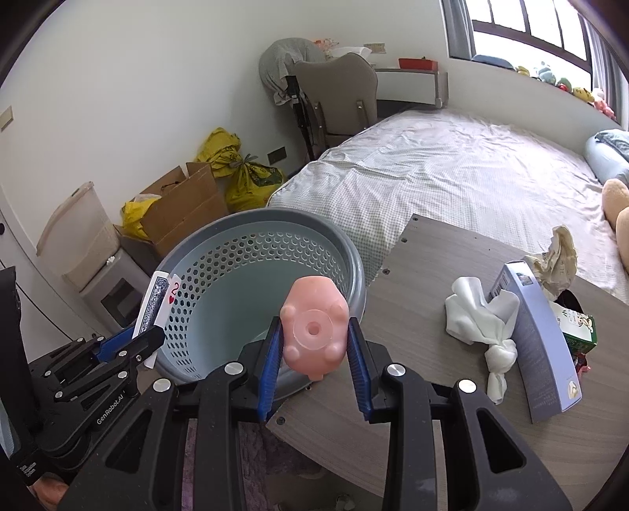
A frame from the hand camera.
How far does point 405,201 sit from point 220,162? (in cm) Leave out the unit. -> 103.2
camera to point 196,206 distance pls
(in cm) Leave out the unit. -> 93.4
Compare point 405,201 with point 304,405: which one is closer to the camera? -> point 304,405
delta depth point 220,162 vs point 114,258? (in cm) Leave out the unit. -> 44.7
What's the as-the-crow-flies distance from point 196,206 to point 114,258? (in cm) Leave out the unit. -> 42.1
